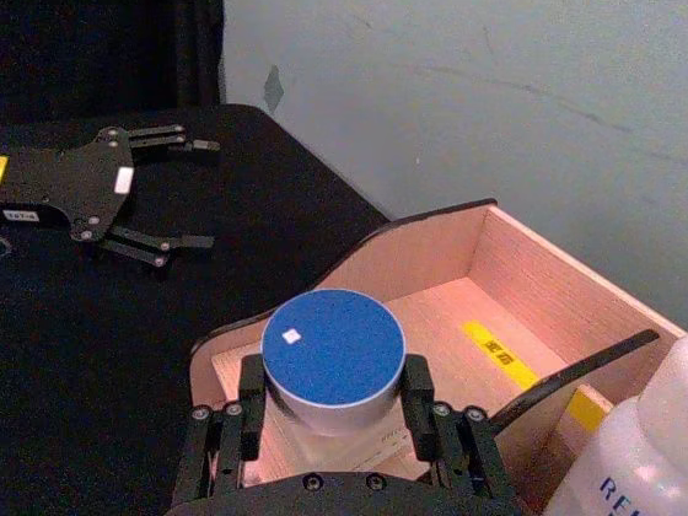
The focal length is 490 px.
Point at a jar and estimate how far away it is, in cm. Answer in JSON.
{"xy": [332, 356], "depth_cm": 15.1}
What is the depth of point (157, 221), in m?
0.492
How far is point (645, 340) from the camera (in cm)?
20.6
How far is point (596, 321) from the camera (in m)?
0.236
